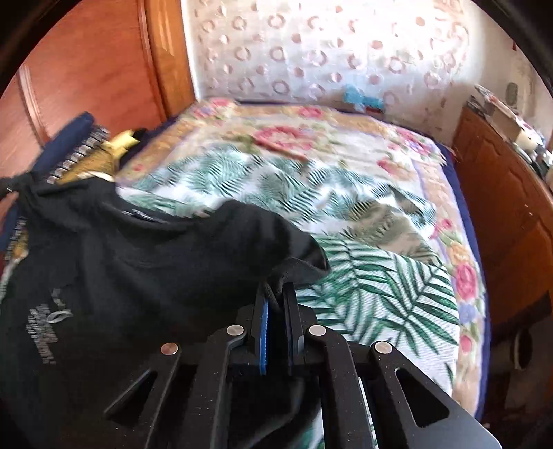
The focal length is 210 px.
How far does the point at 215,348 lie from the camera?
6.4 cm

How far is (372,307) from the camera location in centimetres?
11.4

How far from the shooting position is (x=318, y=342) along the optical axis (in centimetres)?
7.0

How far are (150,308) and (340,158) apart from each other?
72.7cm

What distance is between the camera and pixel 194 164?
54.6 centimetres

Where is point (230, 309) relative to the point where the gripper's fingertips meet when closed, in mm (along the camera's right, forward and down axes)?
(-27, -12, 7)

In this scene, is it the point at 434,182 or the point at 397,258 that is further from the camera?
the point at 434,182

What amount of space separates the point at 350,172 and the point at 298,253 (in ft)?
1.85

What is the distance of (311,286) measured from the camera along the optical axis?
0.13 m

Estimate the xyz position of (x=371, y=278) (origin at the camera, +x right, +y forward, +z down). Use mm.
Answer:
(63, 127, 28)

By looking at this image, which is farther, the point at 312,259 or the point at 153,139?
the point at 153,139

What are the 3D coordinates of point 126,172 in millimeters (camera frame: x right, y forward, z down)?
(-515, 585, -215)

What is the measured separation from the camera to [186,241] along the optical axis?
0.14 m

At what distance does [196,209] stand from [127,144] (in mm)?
670

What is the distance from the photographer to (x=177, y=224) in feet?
0.49

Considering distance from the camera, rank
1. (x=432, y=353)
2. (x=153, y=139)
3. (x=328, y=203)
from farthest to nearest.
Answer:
1. (x=153, y=139)
2. (x=328, y=203)
3. (x=432, y=353)

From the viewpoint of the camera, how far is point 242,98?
1615 millimetres

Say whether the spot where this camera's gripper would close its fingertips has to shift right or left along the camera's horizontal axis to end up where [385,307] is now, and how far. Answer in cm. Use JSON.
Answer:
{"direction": "right", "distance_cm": 6.7}

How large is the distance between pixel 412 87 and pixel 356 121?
845mm

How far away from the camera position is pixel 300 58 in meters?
1.20

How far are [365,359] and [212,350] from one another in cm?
5.5

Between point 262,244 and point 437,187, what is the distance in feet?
2.53

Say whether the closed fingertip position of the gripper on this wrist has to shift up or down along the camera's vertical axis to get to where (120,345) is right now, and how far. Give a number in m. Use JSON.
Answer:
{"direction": "down", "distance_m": 0.034}

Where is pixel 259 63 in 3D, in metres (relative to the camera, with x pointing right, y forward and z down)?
(-0.123, 1.311, -1.399)

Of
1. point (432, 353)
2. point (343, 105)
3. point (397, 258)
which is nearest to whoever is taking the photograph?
point (432, 353)

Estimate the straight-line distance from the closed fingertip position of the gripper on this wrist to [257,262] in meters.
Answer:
0.02
